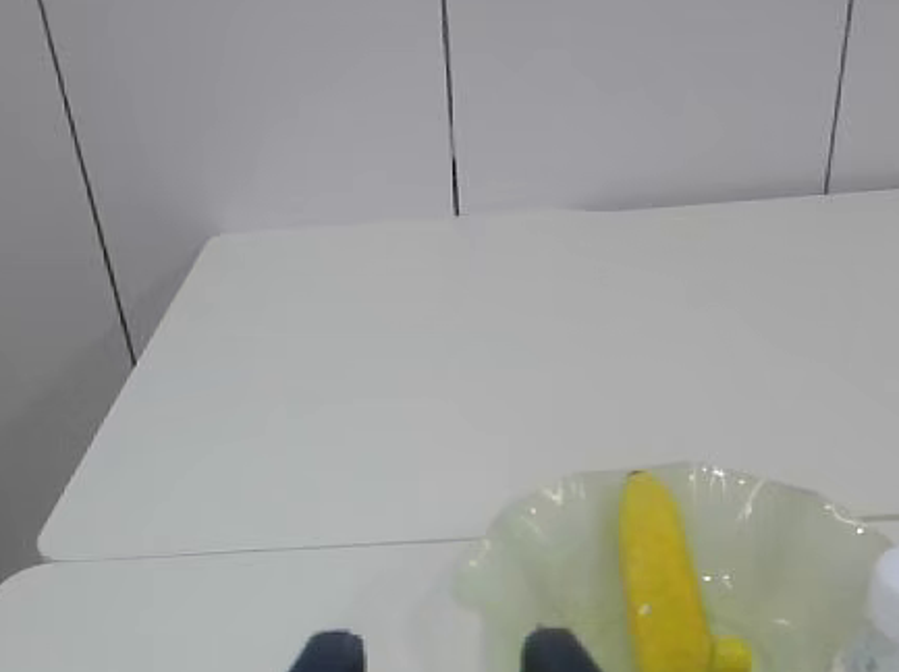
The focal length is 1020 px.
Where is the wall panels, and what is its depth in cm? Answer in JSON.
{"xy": [275, 115], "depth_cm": 108.8}
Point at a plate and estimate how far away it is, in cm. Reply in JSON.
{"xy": [534, 563], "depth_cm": 55.3}
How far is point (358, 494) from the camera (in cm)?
68.2
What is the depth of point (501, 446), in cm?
72.0
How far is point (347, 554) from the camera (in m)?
0.628
